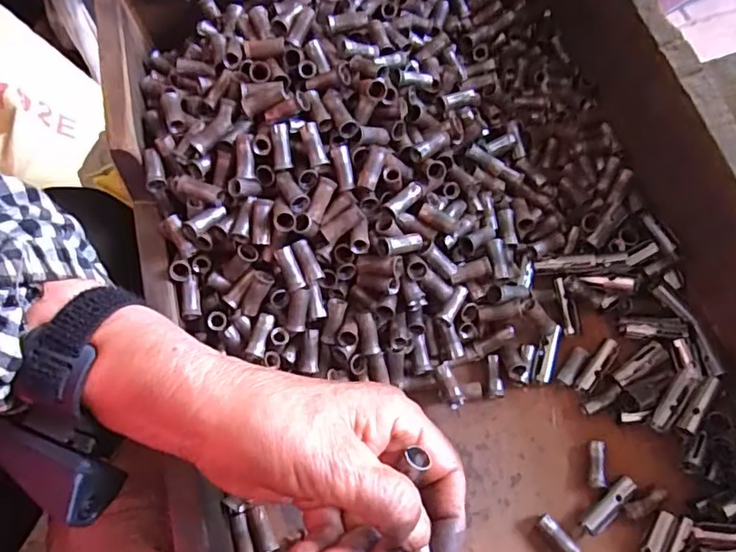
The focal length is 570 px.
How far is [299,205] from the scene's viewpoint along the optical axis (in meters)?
0.318

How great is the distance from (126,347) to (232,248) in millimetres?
97

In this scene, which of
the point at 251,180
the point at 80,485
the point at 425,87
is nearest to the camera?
the point at 80,485

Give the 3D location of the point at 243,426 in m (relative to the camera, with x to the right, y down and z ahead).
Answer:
(-0.049, 0.059, 0.227)

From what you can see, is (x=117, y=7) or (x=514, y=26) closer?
(x=117, y=7)

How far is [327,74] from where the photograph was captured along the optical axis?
0.334 meters

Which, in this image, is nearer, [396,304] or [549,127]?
[396,304]

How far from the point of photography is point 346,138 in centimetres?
32.2

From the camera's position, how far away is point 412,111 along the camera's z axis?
0.351 m

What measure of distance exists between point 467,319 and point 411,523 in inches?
5.71

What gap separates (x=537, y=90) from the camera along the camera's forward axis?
407mm

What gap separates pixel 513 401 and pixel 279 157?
19.9 centimetres

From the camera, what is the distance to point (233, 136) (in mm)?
322

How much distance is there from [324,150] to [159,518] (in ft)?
0.768

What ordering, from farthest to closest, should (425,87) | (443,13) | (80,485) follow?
(443,13) > (425,87) > (80,485)

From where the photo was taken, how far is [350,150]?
1.064 ft

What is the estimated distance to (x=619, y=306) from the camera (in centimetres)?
35.7

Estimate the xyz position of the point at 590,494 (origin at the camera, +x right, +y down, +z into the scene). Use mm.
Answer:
(126, 124, 327)

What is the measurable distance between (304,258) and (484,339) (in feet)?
0.394

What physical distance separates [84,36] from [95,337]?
715 mm

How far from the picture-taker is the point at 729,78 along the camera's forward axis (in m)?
0.409

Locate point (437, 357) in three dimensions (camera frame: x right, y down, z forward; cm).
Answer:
(4.2, 5.0, 35.0)

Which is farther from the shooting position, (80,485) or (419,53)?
(419,53)
